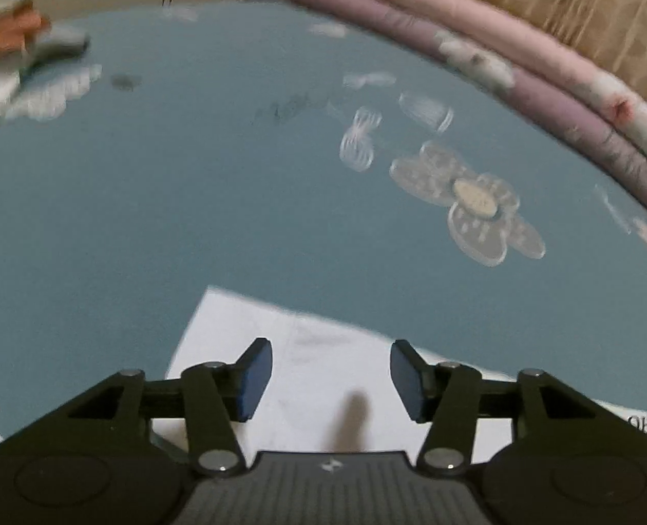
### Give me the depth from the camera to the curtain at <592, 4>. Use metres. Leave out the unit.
1.311

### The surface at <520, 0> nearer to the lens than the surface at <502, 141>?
no

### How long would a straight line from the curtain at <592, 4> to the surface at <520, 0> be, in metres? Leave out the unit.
0.433

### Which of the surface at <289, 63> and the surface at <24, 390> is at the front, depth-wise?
surface at <24, 390>

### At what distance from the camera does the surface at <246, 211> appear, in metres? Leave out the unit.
0.251

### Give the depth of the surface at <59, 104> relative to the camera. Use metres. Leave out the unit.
0.281

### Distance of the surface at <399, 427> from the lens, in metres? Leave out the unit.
0.172

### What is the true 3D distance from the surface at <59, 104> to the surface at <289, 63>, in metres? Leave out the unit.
0.306

